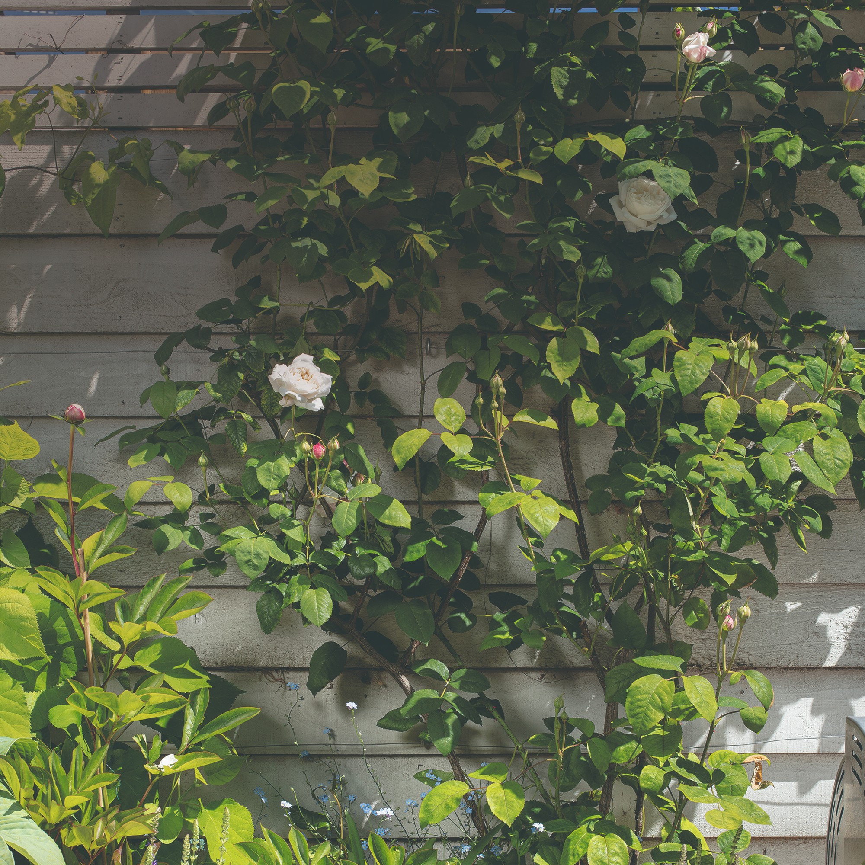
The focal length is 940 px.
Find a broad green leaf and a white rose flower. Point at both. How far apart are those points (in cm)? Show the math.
Broad green leaf: pixel (648, 701), depth ≈ 130.3 cm
White rose flower: pixel (642, 205), depth ≈ 151.4 cm
Difference in the image plane ≈ 74.2 cm
Depth difference = 151.4 - 130.3 = 21.1 cm
Straight-line distance = √(difference in the image plane² + depth difference²) = √(74.2² + 21.1²) = 77.1 cm
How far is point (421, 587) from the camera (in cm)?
157.6
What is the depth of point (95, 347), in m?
1.708
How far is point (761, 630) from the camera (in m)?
1.675
